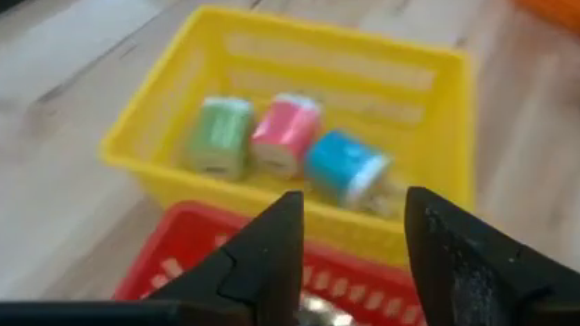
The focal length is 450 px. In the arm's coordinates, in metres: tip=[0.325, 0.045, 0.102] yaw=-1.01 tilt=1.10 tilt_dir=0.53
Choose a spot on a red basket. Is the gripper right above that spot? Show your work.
Red basket: pixel (368, 287)
Going straight down, the gripper lands at: (336, 317)
Gap right in the picture ≈ 0.011 m
Gap up in the picture ≈ 0.008 m
Picture right, in the arm's axes = (cos(yaw), sin(yaw)) = (cos(-1.01), sin(-1.01)) = (0.532, -0.847)
Picture up, in the arm's axes = (-sin(yaw), cos(yaw)) = (0.847, 0.532)
Move = gap right · picture right + gap up · picture up = 0.011 · (0.532, -0.847) + 0.008 · (0.847, 0.532) = (0.013, -0.005) m
Goal = tip + move = (0.325, 0.045) + (0.013, -0.005) = (0.338, 0.040) m
Length of the move = √(0.013² + (-0.005)²) = 0.014 m
Lined up (within 0.02 m)? 0.014 < 0.02, so yes
